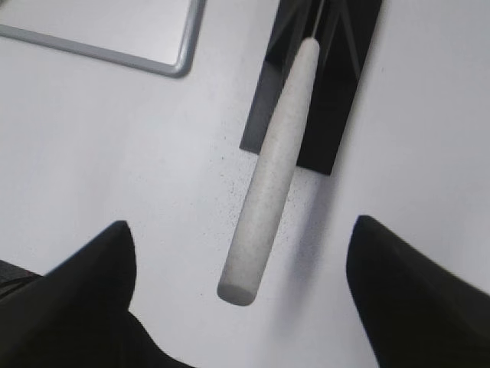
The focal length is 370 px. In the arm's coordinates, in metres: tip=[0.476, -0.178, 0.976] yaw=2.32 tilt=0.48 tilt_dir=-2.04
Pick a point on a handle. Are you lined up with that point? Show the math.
Handle: at (272, 176)
Going straight down, the gripper lands at: (259, 228)
Gap right in the picture ≈ 0.006 m
Gap up in the picture ≈ 0.024 m
Picture right, in the arm's axes = (cos(yaw), sin(yaw)) = (cos(2.32), sin(2.32)) = (-0.681, 0.732)
Picture up, in the arm's axes = (-sin(yaw), cos(yaw)) = (-0.732, -0.681)
Move = gap right · picture right + gap up · picture up = 0.006 · (-0.681, 0.732) + 0.024 · (-0.732, -0.681) = (-0.022, -0.012) m
New position = tip + move = (0.476, -0.178) + (-0.022, -0.012) = (0.454, -0.190) m
Distance to move = √((-0.022)² + (-0.012)²) = 0.025 m
Lined up (within 0.02 m)? 0.025 ≥ 0.02, so no
